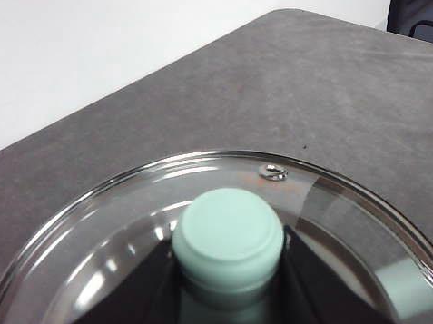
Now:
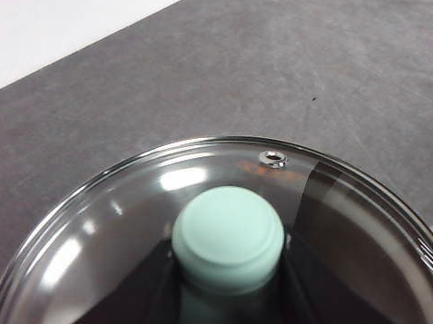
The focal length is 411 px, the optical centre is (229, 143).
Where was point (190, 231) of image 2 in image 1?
moved
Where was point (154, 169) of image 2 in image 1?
moved
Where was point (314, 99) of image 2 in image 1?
[305, 147]
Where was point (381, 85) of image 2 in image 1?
[366, 135]
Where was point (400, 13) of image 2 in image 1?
[384, 67]
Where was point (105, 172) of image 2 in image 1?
moved
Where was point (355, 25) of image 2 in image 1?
[343, 79]
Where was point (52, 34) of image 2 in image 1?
[69, 90]
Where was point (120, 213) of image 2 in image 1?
[134, 253]
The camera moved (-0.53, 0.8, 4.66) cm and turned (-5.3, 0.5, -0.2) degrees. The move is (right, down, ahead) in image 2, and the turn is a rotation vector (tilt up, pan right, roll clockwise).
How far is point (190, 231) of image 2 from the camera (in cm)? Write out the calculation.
In image 1: it moved, so can't triangulate
Depth by eye: about 10.9 cm
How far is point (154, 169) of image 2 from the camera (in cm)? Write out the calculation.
In image 1: it moved, so can't triangulate
Depth by eye: about 19.1 cm
